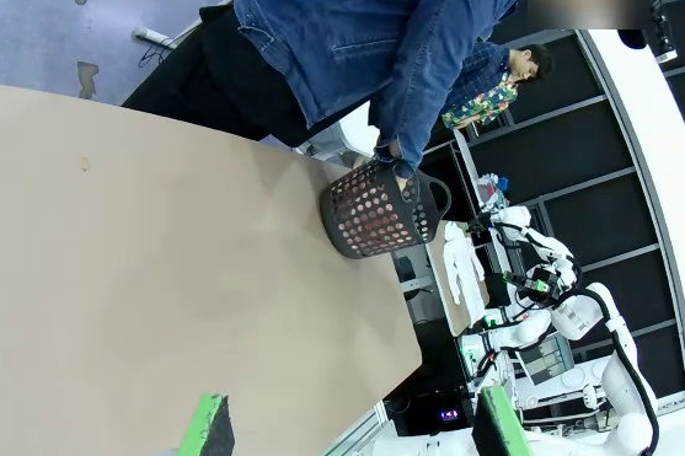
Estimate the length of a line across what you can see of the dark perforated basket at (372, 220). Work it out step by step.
Actual size ≈ 20.0 cm
Edges: (375, 161), (396, 249)
Size in pixels = √((396 − 375)² + (249 − 161)²) = 90 px
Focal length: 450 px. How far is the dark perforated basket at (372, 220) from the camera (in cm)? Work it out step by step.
Depth = focal length × actual size ÷ size in pixels = 450 × 20.0 ÷ 90 = 100.0 cm
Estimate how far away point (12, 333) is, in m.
0.348
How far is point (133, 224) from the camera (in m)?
0.526
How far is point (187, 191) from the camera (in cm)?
63.1
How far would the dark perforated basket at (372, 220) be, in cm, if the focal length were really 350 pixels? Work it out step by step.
Depth = focal length × actual size ÷ size in pixels = 350 × 20.0 ÷ 90 = 77.8 cm
